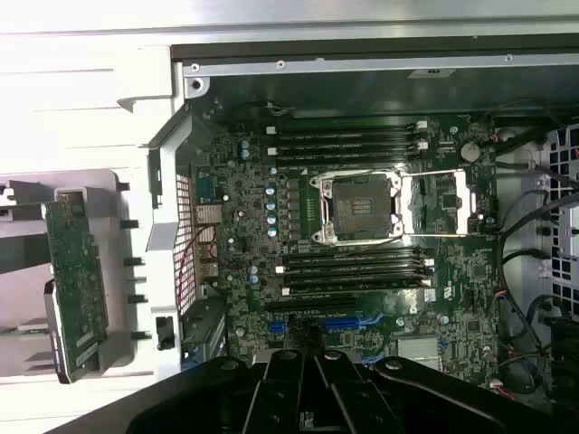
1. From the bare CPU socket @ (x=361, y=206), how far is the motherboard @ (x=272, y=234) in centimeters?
9.3 cm.
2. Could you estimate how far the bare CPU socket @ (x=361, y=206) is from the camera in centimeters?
35.8 cm.
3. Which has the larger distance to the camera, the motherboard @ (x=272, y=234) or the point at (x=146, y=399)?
The motherboard @ (x=272, y=234).
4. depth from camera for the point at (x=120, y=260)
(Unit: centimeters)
37.1 cm.
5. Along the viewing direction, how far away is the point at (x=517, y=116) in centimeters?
36.7 cm.
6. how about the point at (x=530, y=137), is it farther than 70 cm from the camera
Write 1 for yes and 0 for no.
0
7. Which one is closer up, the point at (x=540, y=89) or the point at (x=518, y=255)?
The point at (x=540, y=89).
